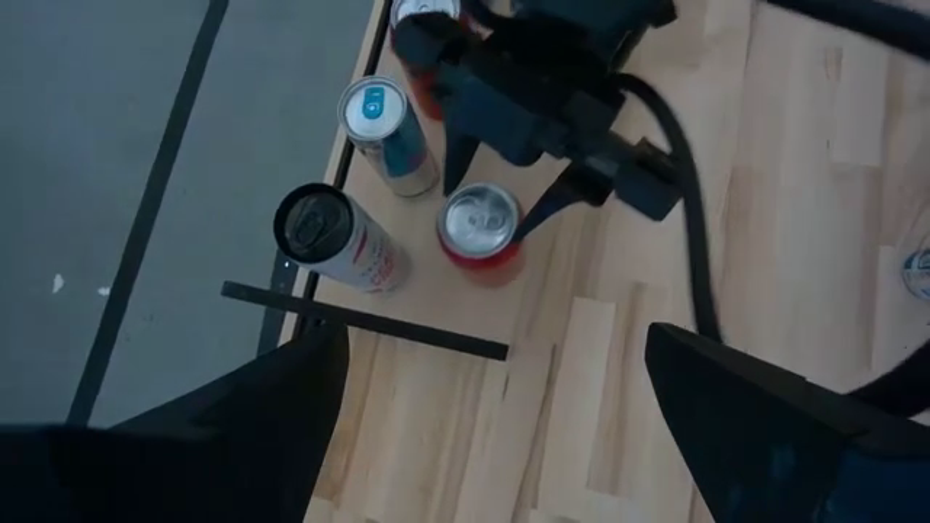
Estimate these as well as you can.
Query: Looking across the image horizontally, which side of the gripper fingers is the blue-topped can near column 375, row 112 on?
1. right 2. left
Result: 2.
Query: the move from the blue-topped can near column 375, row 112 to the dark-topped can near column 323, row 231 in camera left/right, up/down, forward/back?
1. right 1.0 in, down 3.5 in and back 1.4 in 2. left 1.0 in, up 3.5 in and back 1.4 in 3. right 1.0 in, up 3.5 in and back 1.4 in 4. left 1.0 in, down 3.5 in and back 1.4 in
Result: 4.
